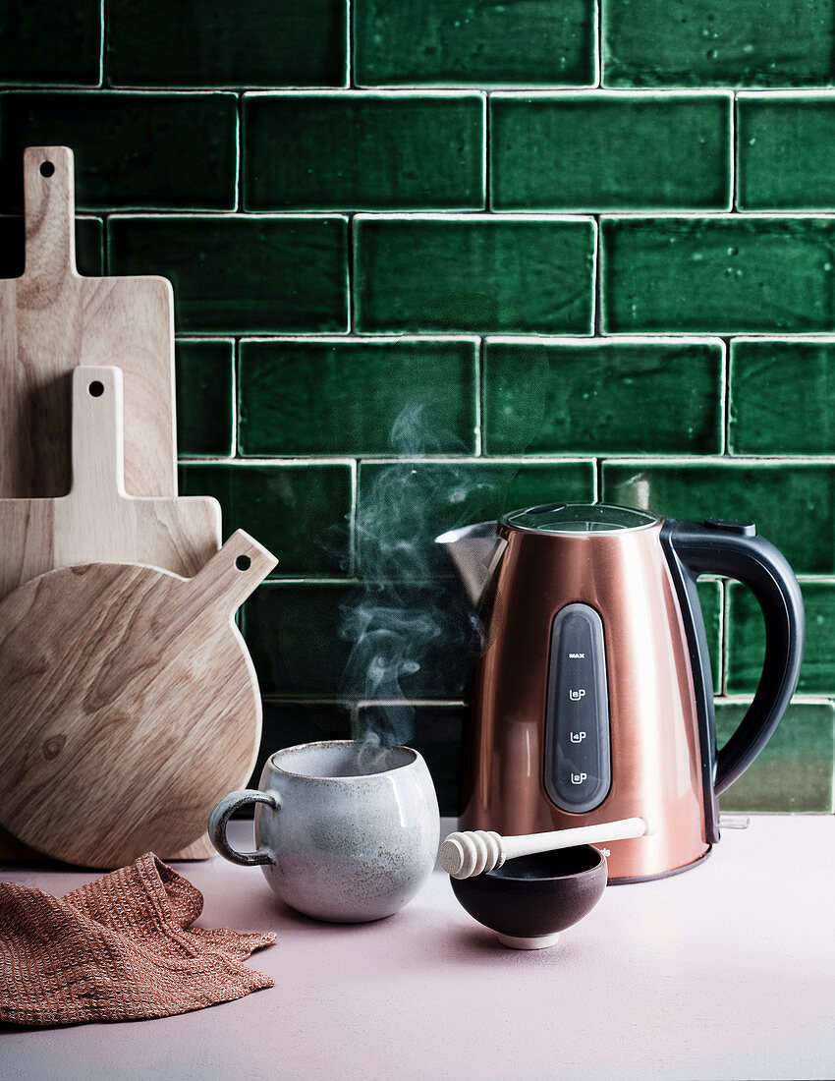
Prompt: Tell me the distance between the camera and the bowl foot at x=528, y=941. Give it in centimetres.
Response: 90.0

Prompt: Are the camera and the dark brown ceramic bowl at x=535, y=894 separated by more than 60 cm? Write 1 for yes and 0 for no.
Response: 1

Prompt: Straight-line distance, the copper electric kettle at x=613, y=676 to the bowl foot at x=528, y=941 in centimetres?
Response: 16.9

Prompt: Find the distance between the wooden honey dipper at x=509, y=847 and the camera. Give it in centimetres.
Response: 89.1

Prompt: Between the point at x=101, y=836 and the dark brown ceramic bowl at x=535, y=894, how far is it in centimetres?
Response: 31.2

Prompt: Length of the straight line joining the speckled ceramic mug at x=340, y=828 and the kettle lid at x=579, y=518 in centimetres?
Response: 24.5

